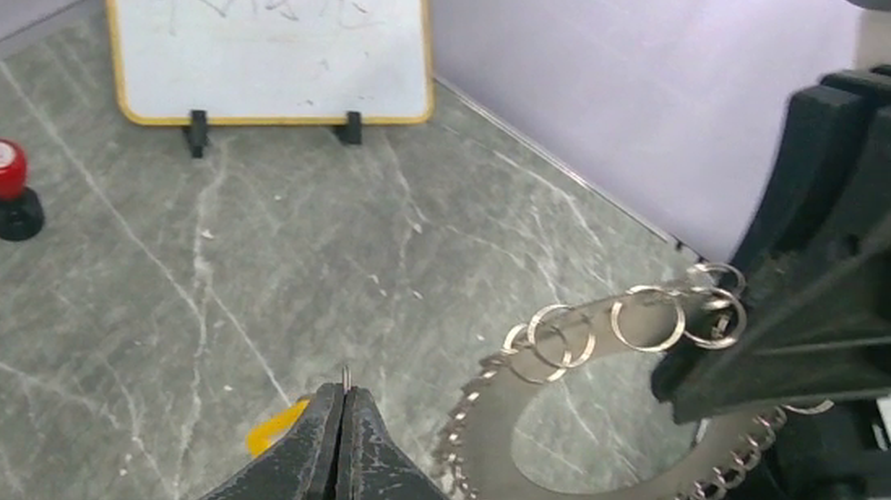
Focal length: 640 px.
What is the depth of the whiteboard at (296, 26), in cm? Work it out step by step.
Real span ≈ 29.8 cm
Endpoints: (111, 26), (427, 26)
Apparent span = 427 - 111 = 316 px
Distance = focal length * real span / apparent span = 640 * 29.8 / 316 = 60.4 cm
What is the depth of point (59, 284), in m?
0.479
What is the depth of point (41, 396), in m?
0.437
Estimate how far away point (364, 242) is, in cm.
58.1
